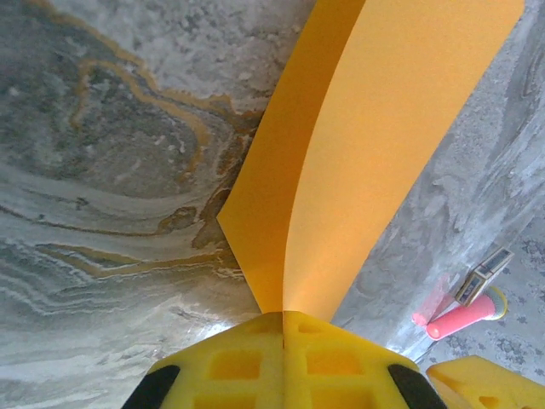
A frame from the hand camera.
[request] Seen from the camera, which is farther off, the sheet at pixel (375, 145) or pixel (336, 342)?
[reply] The sheet at pixel (375, 145).
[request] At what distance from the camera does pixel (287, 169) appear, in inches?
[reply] 2.9in.
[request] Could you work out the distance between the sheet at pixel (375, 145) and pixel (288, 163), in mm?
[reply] 34mm.
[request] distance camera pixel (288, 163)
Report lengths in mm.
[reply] 72mm.
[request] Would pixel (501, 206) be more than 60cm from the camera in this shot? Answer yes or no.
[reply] No.
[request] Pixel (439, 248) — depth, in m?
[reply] 0.255m.
